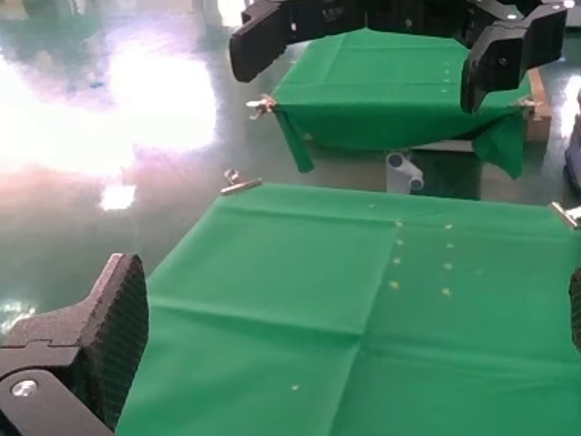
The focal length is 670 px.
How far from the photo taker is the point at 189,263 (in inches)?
38.70

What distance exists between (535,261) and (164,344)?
1.806 feet

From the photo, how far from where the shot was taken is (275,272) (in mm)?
963

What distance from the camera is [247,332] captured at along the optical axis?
2.802 ft

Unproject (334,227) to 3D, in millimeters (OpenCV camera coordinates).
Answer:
(72, 16, 1064)

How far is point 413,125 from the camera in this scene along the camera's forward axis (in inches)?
54.38

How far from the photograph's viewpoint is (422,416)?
0.73 m

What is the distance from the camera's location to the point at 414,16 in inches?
12.84

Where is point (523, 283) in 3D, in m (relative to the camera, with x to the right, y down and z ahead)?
(0.331, 0.093, 0.932)

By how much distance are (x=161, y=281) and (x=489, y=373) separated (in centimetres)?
45.9

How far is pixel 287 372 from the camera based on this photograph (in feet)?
2.60

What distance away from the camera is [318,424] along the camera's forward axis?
72.2 centimetres

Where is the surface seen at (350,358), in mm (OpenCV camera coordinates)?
(73, 171, 807)

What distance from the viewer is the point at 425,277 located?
37.42 inches
